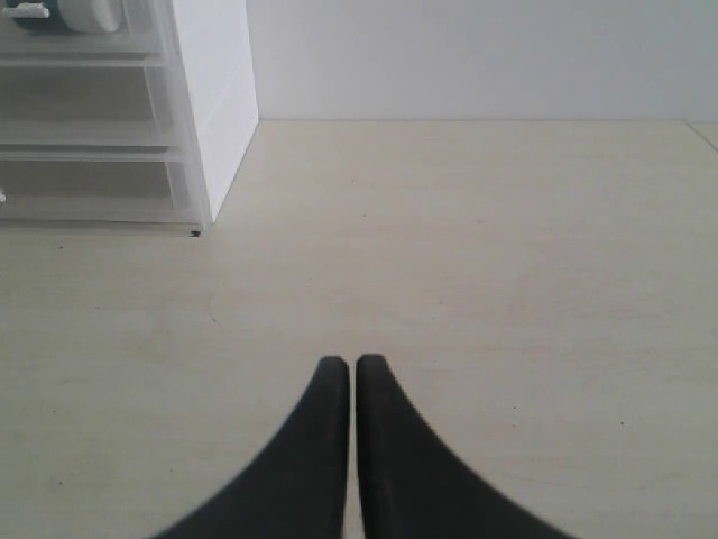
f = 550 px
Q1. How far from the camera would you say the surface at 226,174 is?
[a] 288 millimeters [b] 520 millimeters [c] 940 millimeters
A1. b

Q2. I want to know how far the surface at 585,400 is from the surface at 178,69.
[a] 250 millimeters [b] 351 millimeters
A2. b

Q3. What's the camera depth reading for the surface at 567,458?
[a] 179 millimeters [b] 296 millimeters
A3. b

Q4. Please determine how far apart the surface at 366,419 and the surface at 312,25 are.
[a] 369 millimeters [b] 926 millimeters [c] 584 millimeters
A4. c

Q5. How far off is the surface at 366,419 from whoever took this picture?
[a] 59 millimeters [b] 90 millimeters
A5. b

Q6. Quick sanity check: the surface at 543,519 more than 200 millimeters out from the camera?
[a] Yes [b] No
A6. a

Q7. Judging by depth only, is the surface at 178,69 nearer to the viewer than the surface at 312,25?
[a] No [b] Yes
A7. b

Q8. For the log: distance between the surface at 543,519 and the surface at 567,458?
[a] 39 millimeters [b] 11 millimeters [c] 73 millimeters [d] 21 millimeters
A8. a

